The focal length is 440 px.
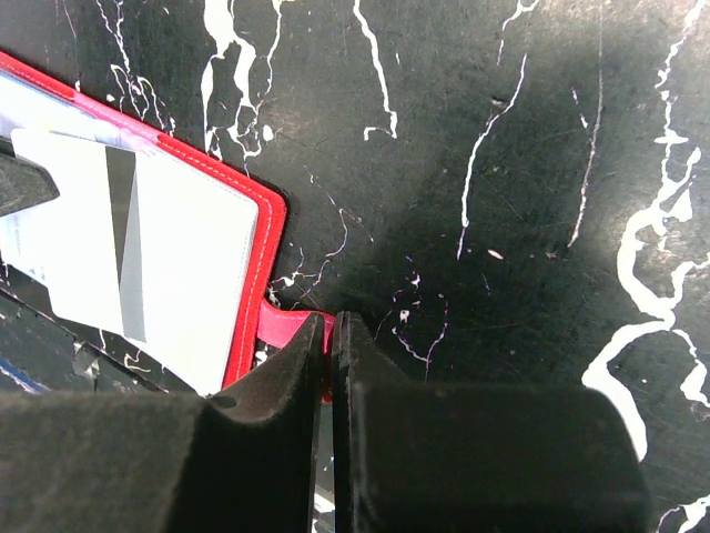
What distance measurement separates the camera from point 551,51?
9.8 centimetres

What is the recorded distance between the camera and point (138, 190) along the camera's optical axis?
0.163 meters

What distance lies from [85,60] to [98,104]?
16mm

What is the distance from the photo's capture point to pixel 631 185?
3.98 inches

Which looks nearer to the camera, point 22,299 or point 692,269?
point 692,269

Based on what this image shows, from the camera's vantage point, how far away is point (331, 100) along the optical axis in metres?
0.126

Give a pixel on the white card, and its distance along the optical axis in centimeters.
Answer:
[78,233], 17.6 centimeters

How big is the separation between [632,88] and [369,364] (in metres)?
0.083

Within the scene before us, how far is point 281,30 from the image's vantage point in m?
0.124

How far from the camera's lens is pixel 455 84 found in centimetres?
11.0

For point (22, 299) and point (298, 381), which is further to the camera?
point (22, 299)

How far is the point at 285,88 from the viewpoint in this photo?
5.13 inches

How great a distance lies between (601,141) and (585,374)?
64 millimetres

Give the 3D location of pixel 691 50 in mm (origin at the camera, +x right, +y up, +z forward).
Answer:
(68, 45, 88)

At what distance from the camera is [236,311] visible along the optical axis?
163 millimetres

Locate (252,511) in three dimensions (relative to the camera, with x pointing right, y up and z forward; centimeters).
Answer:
(-1.3, -2.9, 5.2)

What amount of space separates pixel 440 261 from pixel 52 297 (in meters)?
0.183

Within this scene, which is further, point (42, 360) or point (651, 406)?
point (42, 360)
